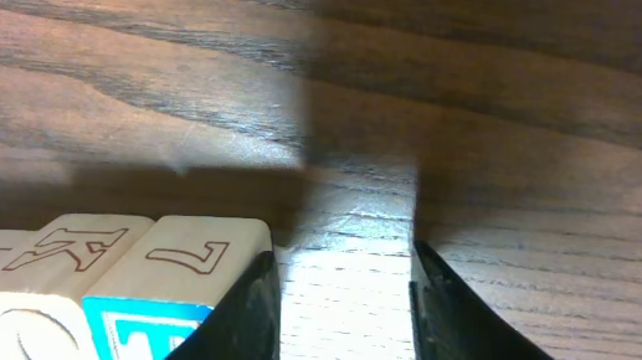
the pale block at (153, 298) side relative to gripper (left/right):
left
